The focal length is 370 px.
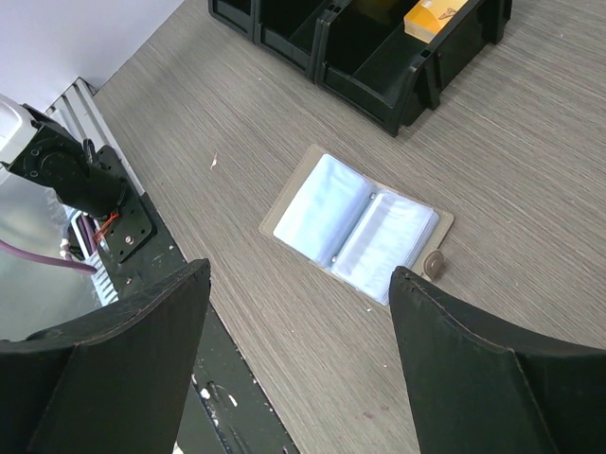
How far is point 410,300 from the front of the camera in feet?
0.39

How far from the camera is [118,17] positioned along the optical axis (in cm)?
63.5

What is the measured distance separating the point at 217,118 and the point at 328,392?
0.36m

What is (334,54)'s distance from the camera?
1.274 feet

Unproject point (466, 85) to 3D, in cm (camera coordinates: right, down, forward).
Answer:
(16.1, -14.1, 36.6)

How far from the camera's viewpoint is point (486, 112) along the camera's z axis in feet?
1.15

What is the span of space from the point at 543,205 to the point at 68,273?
0.57 metres

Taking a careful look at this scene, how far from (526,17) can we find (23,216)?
75.2 cm

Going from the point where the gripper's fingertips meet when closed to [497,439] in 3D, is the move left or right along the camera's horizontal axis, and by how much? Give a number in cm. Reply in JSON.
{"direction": "right", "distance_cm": 4.0}

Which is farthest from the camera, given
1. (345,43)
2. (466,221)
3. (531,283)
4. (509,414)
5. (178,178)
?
(178,178)

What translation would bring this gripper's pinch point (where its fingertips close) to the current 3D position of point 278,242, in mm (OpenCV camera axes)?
(-24, -1, 245)

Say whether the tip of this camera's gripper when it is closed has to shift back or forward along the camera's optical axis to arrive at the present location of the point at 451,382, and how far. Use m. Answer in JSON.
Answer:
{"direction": "back", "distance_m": 0.063}

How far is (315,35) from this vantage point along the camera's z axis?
1.230 ft

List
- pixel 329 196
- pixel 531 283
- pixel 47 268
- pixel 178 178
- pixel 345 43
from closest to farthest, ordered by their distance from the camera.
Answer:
pixel 531 283, pixel 329 196, pixel 345 43, pixel 178 178, pixel 47 268

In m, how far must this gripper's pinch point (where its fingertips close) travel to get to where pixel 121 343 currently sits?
0.08

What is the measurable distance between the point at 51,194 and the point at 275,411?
50.6cm

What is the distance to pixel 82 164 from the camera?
432 mm

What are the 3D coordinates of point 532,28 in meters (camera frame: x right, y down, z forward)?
(0.223, -0.193, 0.358)

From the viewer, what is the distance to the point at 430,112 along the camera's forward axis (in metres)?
0.37

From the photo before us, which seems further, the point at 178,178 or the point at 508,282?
the point at 178,178

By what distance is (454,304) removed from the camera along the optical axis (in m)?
0.10

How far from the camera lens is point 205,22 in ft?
1.88

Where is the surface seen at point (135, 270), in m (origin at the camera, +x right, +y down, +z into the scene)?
(-0.210, 0.055, 0.460)

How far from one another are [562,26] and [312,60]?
0.787 feet

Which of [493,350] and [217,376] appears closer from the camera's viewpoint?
[493,350]

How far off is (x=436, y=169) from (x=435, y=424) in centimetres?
29.0

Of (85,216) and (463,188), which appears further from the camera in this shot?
(85,216)
